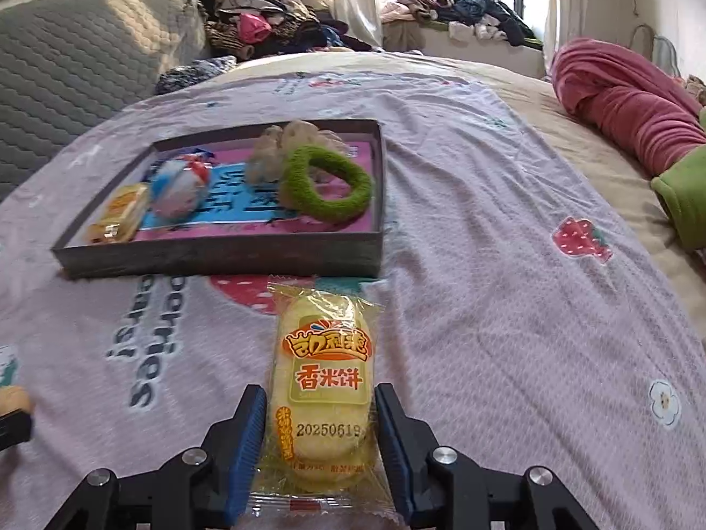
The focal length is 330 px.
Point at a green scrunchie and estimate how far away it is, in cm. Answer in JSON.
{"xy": [298, 193], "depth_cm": 22.8}
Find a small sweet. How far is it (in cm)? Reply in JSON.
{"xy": [119, 222], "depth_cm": 24.9}
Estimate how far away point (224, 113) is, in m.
0.478
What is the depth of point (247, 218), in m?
0.266
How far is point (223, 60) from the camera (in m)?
1.077
